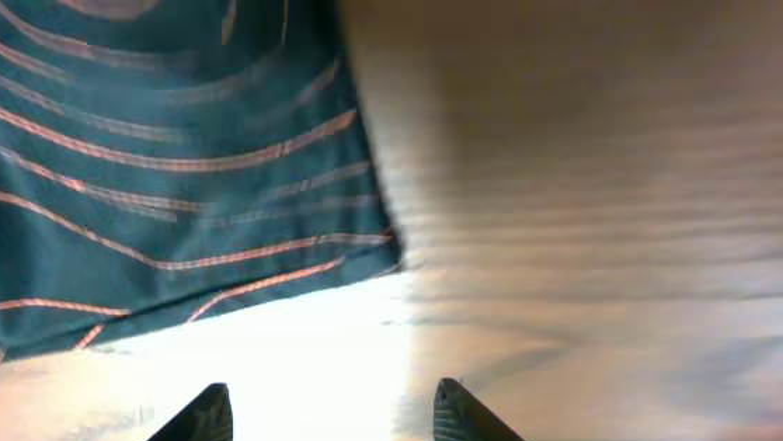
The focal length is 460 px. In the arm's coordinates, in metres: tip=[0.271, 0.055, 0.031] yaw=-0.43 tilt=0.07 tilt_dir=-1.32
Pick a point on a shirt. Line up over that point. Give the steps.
Shirt: pixel (97, 184)
Where the gripper would land: (323, 297)
Gap right in the image ~ -0.057 m
Gap up in the image ~ 0.035 m
Image right, in the arm's axes = (cos(yaw), sin(yaw)) = (cos(-0.43), sin(-0.43)) = (0.909, -0.417)
Image up, in the arm's axes = (-sin(yaw), cos(yaw)) = (0.417, 0.909)
Move = gap right * image right + gap up * image up = -0.057 * (0.909, -0.417) + 0.035 * (0.417, 0.909) = (-0.037, 0.056) m
Target = tip + move = (0.271, 0.055) + (-0.037, 0.056) = (0.234, 0.111) m
Length of the move = sqrt((-0.037)**2 + 0.056**2) = 0.067 m
Lined up before the move (within 0.02 m)? 0.067 >= 0.02, so no
